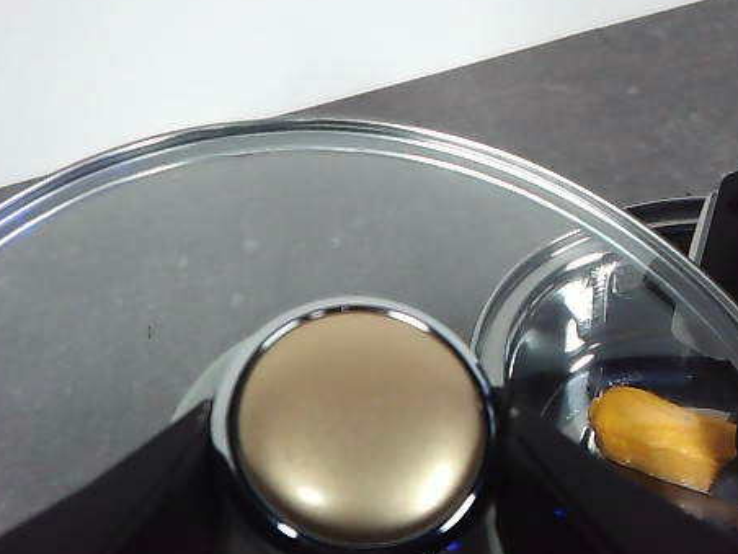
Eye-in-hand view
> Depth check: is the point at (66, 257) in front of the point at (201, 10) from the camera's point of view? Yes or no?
yes
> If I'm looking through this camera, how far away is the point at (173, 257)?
18.2 cm
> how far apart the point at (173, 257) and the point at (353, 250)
4.5 cm
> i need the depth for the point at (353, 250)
19.0 cm
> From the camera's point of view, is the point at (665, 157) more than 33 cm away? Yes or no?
yes
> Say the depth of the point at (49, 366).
16.5 cm
